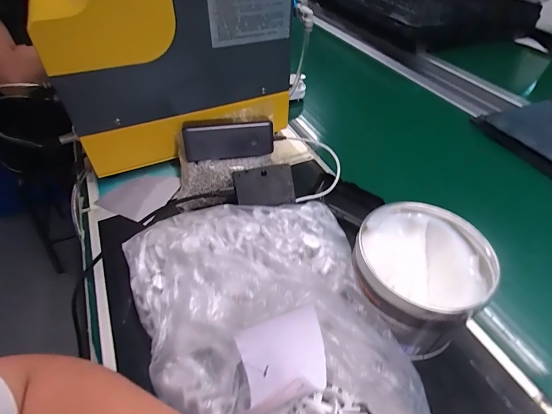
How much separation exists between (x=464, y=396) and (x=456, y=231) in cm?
15.9

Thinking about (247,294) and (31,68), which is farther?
(31,68)

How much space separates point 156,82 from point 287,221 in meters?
0.27

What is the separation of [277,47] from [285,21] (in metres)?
0.04

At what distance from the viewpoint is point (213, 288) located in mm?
304

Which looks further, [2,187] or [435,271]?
[2,187]

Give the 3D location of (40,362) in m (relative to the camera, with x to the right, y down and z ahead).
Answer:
(-0.203, 0.134, 0.279)

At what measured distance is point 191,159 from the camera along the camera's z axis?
1.538ft

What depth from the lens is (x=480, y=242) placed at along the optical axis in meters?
0.32

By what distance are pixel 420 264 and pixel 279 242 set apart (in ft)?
0.51

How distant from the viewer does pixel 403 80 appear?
93.7 centimetres

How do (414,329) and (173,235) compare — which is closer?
(414,329)

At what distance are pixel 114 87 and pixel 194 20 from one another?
143 millimetres

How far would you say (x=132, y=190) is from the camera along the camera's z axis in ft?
1.64

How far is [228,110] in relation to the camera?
503mm

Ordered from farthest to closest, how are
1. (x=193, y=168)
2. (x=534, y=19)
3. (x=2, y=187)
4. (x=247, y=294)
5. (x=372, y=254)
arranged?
(x=2, y=187)
(x=534, y=19)
(x=193, y=168)
(x=372, y=254)
(x=247, y=294)

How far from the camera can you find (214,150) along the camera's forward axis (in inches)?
18.30

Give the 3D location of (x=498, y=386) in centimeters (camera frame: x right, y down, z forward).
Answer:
(22.0, 17.7, 31.8)

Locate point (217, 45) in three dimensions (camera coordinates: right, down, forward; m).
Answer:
(-0.080, -0.221, 0.441)

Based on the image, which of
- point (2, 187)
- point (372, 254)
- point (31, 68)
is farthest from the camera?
point (2, 187)

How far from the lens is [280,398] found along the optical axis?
0.25 meters

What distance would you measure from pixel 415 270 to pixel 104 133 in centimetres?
44.1

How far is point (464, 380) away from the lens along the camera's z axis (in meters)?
0.32
